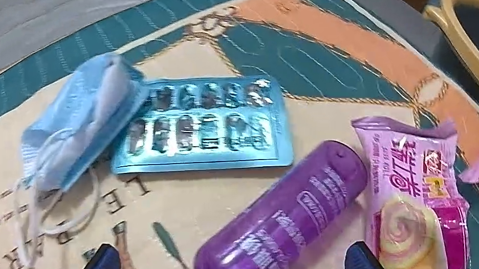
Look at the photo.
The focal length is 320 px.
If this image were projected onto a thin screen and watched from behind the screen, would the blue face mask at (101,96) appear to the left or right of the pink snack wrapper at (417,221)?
Right.
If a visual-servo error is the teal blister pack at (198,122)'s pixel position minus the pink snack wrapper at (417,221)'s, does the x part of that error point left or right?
Left.
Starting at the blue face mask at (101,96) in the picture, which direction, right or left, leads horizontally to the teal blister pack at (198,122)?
Right.
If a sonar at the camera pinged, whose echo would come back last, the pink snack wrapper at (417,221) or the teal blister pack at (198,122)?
The teal blister pack.
